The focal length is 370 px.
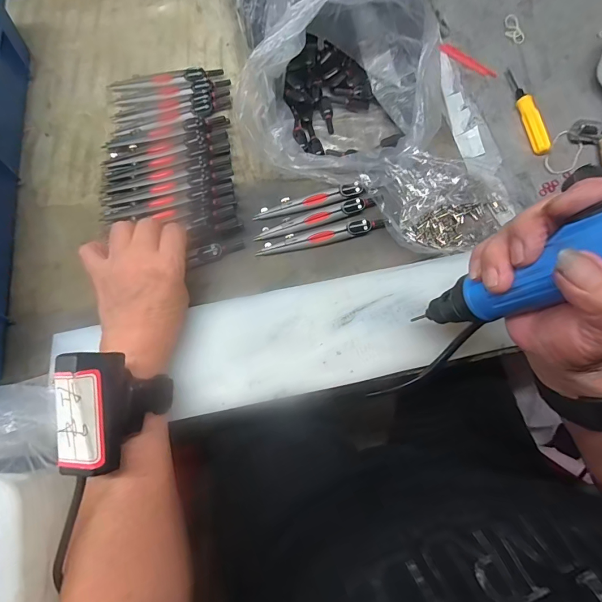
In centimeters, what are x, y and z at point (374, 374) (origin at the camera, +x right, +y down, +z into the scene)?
(6.3, 6.3, 31.9)

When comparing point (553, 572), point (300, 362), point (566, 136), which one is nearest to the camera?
point (553, 572)

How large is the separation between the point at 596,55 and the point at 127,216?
1.844ft

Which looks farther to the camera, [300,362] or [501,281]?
[300,362]

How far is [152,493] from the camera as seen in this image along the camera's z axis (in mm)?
238

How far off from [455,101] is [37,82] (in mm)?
485

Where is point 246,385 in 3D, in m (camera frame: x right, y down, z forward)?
(-0.045, 0.071, 0.311)

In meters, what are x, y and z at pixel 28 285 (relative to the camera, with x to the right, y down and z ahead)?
(-0.258, -0.015, 0.346)

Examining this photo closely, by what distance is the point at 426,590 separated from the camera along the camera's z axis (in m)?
0.190

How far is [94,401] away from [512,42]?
0.586 m

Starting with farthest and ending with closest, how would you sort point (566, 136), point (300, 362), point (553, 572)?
point (566, 136) → point (300, 362) → point (553, 572)

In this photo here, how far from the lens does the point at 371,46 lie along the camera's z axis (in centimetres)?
38.5

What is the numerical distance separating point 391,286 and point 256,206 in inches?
6.08

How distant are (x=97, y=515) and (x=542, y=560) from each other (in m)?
0.250

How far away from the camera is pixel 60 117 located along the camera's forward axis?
409 mm

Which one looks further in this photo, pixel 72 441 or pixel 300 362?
pixel 300 362

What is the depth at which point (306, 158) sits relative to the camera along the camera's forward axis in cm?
36.7

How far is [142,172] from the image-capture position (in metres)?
0.368

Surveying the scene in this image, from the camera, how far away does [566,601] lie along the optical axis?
0.581 ft

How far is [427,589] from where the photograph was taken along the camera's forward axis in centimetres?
19.1

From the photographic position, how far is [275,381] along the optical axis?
1.030 ft

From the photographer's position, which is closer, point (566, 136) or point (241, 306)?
point (241, 306)

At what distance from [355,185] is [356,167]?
0.020 meters
